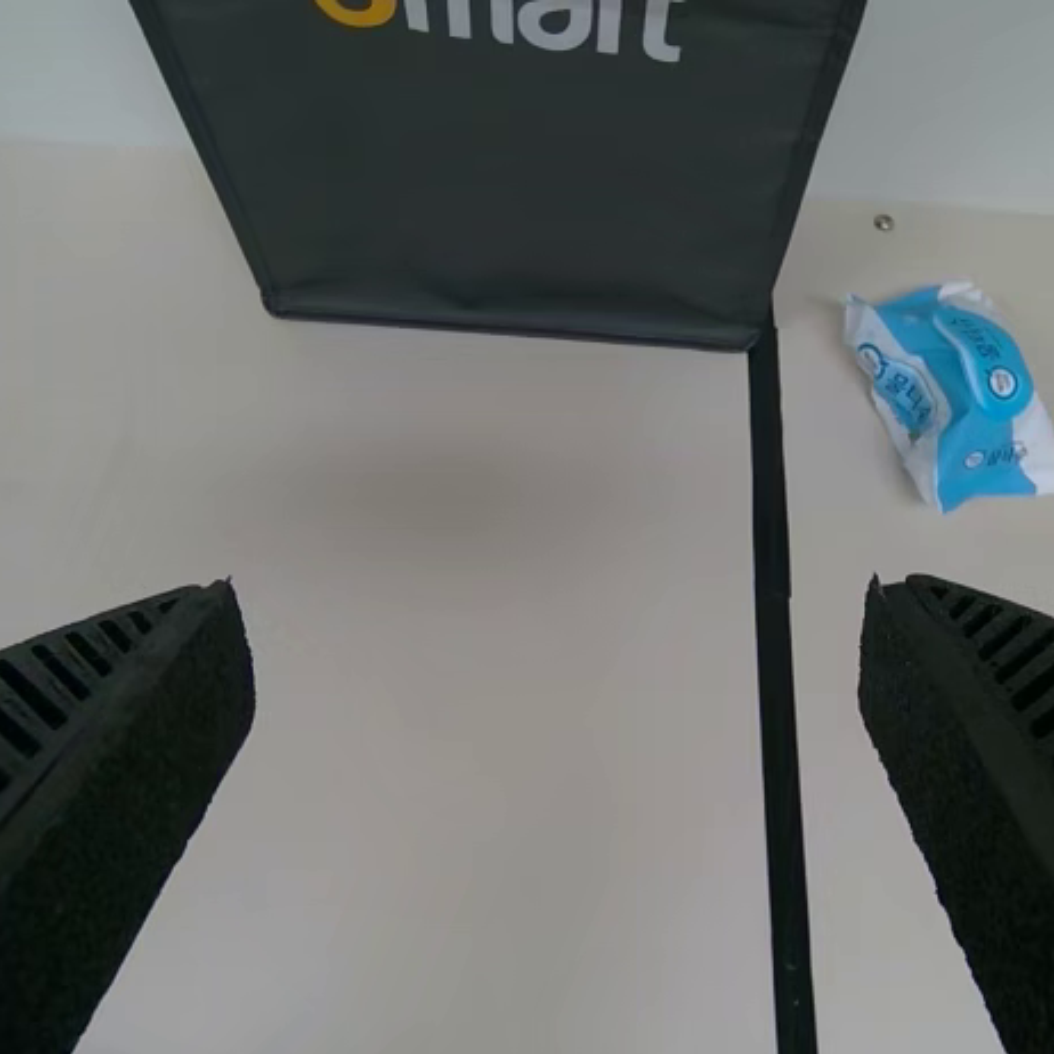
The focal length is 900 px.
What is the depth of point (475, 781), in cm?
41.8
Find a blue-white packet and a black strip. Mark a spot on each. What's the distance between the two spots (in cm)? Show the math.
Blue-white packet: pixel (954, 398), depth ≈ 46.5 cm
Black strip: pixel (767, 455), depth ≈ 50.7 cm
Offset across the image ≈ 9.4 cm
Depth offset = 50.7 - 46.5 = 4.2 cm
Total distance = √(offset across the image² + depth offset²) = √(9.4² + 4.2²) = 10.3 cm
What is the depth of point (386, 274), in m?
0.497
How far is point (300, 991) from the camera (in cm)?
37.6
